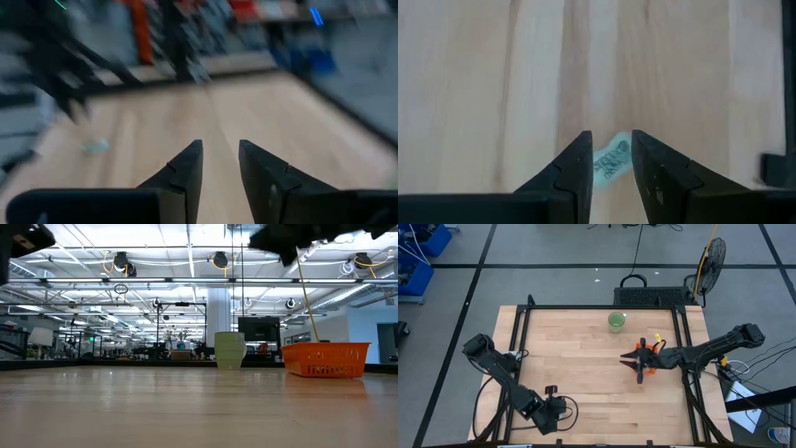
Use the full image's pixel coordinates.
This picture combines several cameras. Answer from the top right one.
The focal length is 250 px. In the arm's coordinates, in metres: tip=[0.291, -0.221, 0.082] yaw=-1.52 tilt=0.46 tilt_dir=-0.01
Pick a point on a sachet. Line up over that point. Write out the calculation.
Sachet: pixel (614, 156)
Going straight down, the gripper lands at: (597, 132)
Offset right in the picture ≈ 0.012 m
Offset up in the picture ≈ -0.018 m
Picture right, in the arm's axes = (cos(yaw), sin(yaw)) = (cos(-1.52), sin(-1.52)) = (0.051, -0.999)
Picture up, in the arm's axes = (-sin(yaw), cos(yaw)) = (0.999, 0.051)
Move = offset right * picture right + offset up * picture up = 0.012 * (0.051, -0.999) + (-0.018) * (0.999, 0.051) = (-0.017, -0.013) m
Goal = tip + move = (0.291, -0.221) + (-0.017, -0.013) = (0.274, -0.234) m
Length of the move = sqrt((-0.017)^2 + (-0.013)^2) = 0.021 m
Already lined up (within 0.02 m)? 0.021 >= 0.02, so no
